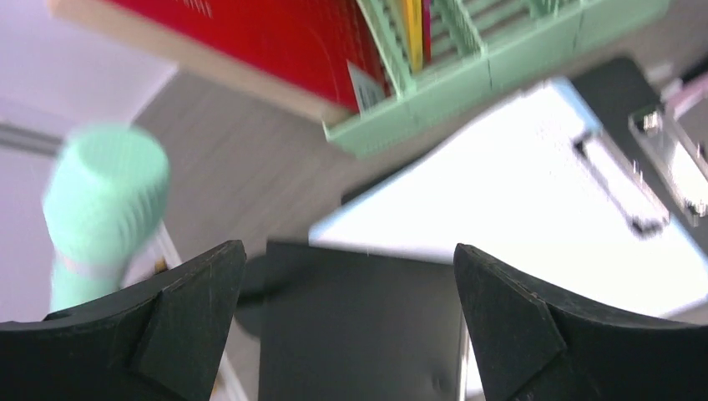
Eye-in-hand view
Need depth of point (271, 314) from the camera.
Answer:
0.436 m.
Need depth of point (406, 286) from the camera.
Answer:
0.362 m.
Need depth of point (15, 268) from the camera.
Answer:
0.422 m.
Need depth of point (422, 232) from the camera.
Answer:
0.372 m.
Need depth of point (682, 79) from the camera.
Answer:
0.318 m.
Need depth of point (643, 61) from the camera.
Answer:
0.336 m.
